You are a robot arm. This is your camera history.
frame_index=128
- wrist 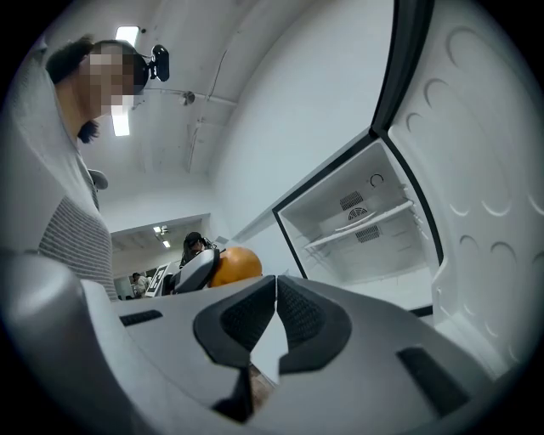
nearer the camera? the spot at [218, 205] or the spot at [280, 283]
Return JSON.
{"estimate": "spot at [280, 283]"}
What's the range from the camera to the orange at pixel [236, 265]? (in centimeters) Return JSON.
{"estimate_cm": 13.6}
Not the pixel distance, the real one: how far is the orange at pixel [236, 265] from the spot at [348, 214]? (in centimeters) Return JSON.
{"estimate_cm": 47.8}
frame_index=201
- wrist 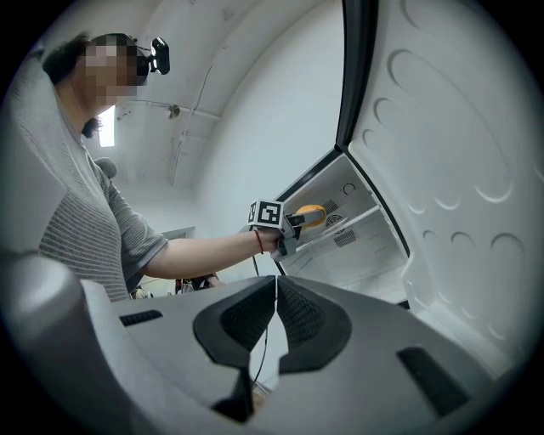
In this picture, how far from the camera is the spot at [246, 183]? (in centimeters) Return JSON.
{"estimate_cm": 140.2}
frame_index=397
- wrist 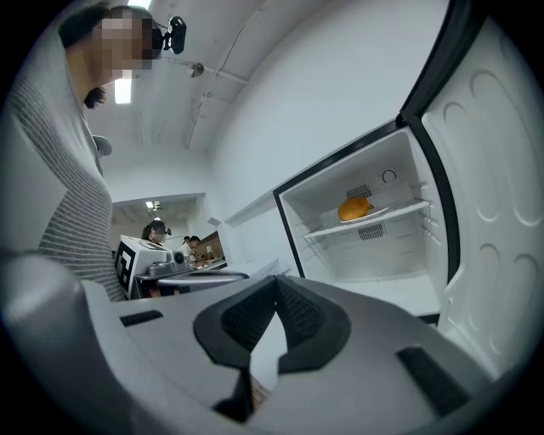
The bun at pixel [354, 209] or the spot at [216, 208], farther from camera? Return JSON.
{"estimate": "spot at [216, 208]"}
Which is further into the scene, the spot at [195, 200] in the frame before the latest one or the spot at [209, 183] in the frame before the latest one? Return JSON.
{"estimate": "spot at [195, 200] in the frame before the latest one"}
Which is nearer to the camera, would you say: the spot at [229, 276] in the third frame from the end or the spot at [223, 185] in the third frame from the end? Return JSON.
{"estimate": "spot at [229, 276] in the third frame from the end"}
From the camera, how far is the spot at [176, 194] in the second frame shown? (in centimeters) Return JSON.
{"estimate_cm": 228.4}
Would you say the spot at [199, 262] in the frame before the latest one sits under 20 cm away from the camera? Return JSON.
{"estimate": false}
